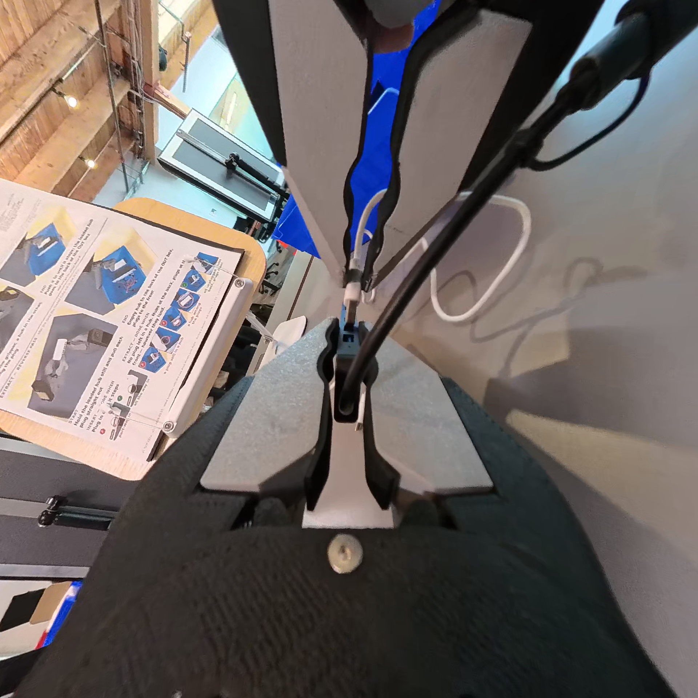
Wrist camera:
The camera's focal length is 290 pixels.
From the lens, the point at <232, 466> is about 2.7 in away.
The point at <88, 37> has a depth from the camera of 134.5 in.
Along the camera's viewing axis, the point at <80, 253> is 15.5 in out.
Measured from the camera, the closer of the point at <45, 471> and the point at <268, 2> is the point at <268, 2>.
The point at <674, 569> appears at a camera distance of 3.5 in.
